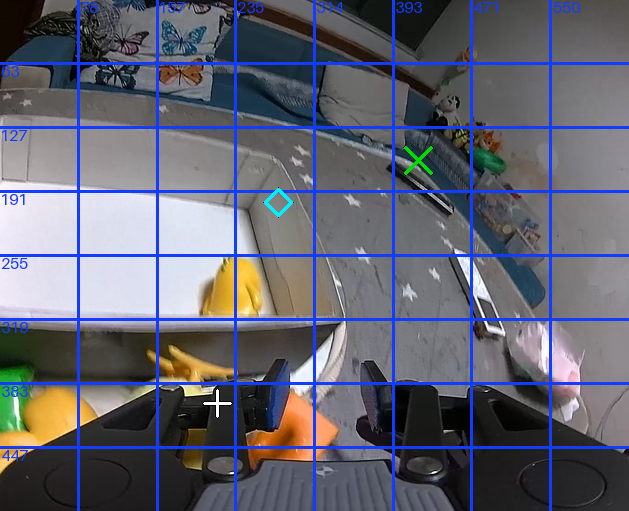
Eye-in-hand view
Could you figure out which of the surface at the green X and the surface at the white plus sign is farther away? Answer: the surface at the green X
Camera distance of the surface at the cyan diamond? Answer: 12.3 inches
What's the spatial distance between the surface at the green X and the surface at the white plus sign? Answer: 87.8 inches
